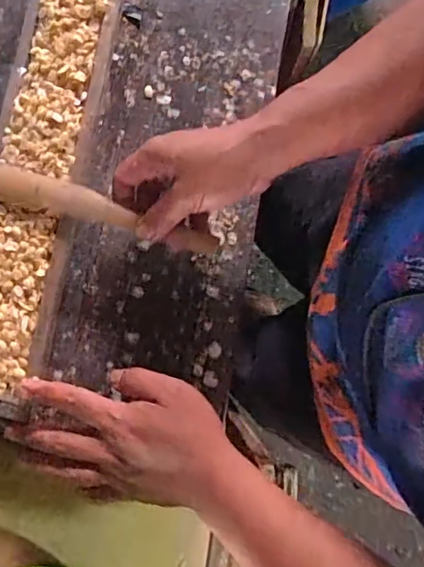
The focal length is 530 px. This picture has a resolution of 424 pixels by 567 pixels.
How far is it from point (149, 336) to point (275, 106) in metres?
0.24

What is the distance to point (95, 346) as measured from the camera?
500 millimetres

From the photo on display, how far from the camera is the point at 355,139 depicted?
1.343 feet

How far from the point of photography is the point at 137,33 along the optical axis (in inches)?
19.63

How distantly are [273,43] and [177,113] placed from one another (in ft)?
0.41

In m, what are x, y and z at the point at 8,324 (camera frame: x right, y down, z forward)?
(-0.174, 0.034, 0.446)

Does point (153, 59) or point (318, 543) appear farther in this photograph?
point (153, 59)

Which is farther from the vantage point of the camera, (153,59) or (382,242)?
(153,59)

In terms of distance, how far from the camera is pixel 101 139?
48.8cm

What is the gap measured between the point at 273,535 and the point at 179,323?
173mm

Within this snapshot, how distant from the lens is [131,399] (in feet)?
1.50

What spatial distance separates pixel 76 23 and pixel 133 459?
38.0cm

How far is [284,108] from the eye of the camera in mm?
391

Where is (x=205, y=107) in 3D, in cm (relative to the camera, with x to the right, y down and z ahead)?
(-0.6, -17.6, 51.3)

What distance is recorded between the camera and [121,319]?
1.659 feet

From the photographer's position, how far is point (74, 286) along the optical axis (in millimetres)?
493

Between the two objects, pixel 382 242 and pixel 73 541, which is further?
pixel 73 541

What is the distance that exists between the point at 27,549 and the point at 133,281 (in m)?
0.25

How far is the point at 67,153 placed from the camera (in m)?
0.45

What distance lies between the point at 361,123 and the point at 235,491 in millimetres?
279

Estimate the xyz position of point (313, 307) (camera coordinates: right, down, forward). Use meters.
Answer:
(0.103, 0.017, 0.642)
